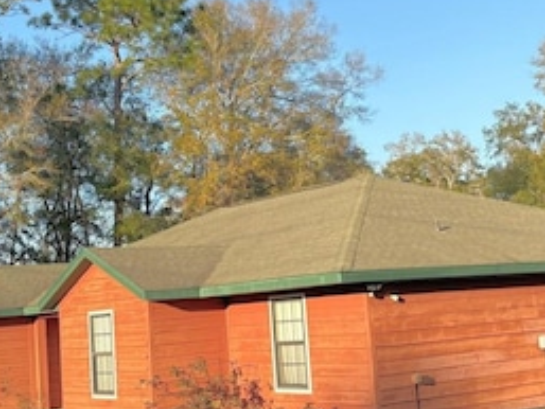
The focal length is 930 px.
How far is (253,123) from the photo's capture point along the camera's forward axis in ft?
105

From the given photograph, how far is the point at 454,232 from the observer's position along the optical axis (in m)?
14.2

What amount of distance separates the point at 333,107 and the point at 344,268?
2265 cm

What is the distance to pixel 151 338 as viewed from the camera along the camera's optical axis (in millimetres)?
13851

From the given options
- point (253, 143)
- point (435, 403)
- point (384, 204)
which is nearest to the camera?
point (435, 403)

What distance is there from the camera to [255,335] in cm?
1384

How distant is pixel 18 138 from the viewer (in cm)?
2896

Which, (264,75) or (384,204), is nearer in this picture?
(384,204)

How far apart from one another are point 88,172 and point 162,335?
2047cm

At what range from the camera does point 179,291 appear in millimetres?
13851

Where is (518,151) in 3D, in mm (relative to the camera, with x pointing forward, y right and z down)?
(50527, 13336, -2875)

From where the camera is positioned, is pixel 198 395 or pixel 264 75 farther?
pixel 264 75

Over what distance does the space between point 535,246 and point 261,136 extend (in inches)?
725

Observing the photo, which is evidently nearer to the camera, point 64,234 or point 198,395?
point 198,395

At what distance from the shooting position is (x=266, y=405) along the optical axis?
531 inches

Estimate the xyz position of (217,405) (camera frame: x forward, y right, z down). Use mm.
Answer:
(13793, -813, 2971)

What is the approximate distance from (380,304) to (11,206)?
1979cm

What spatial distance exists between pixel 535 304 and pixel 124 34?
77.7ft

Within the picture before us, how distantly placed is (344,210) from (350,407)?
3738 mm

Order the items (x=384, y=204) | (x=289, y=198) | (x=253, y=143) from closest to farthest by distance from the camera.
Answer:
(x=384, y=204)
(x=289, y=198)
(x=253, y=143)

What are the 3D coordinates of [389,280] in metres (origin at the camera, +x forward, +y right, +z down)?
(11.85, 1.48, 0.97)

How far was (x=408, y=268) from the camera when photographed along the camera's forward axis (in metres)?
11.9

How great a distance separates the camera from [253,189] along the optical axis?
31874mm
